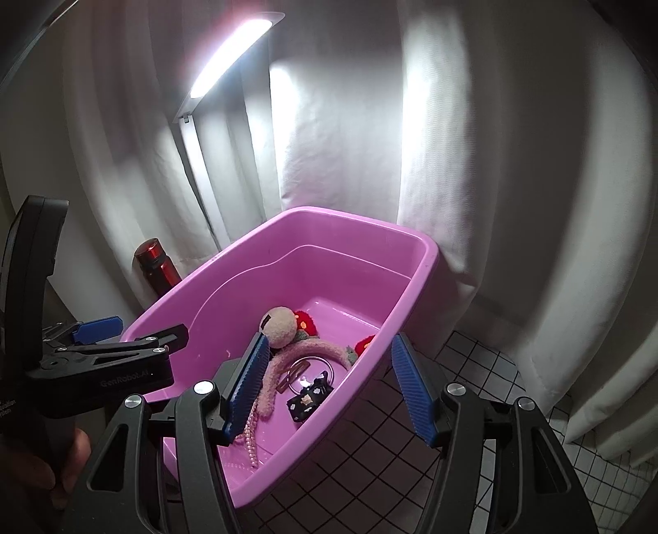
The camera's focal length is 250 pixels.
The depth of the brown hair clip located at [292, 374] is 375 mm.
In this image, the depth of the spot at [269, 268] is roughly 395 mm.
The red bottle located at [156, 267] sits 421 mm from the camera.
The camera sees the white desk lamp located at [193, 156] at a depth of 400 mm.
